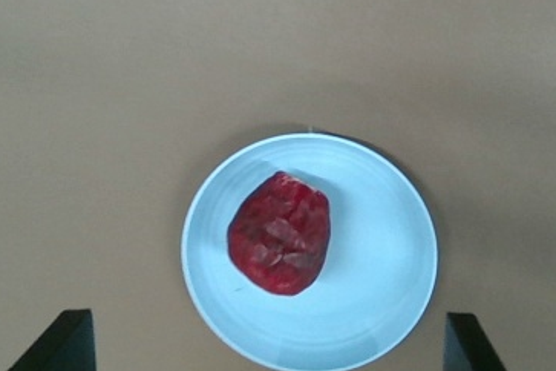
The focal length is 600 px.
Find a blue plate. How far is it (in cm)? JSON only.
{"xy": [368, 299], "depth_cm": 48.2}
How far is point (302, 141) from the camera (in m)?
0.456
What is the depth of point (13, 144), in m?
0.492
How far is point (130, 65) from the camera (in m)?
0.473
